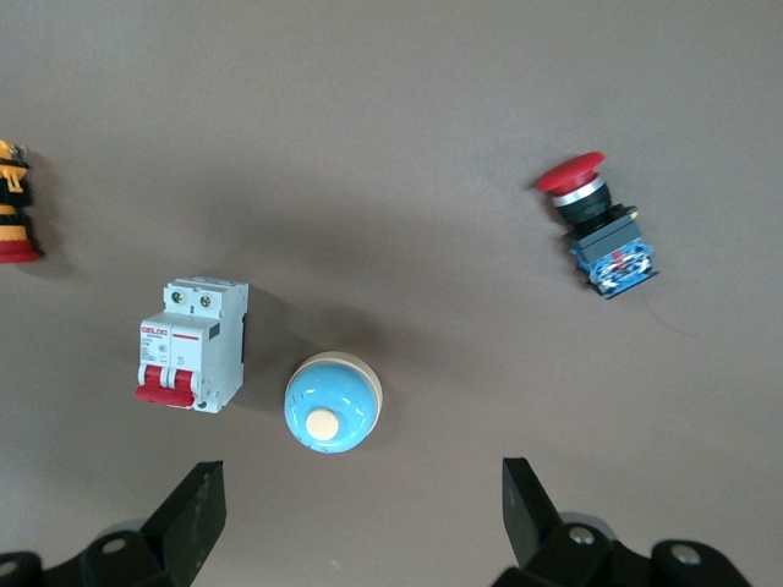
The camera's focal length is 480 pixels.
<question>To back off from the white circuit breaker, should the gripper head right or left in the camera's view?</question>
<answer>right</answer>
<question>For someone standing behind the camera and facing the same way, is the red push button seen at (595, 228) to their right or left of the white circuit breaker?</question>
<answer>right</answer>
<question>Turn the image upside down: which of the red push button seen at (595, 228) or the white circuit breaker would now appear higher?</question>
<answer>the white circuit breaker</answer>
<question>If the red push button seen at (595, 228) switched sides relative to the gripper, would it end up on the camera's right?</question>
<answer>no</answer>
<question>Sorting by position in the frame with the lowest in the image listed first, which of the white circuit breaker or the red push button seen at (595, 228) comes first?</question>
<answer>the white circuit breaker</answer>
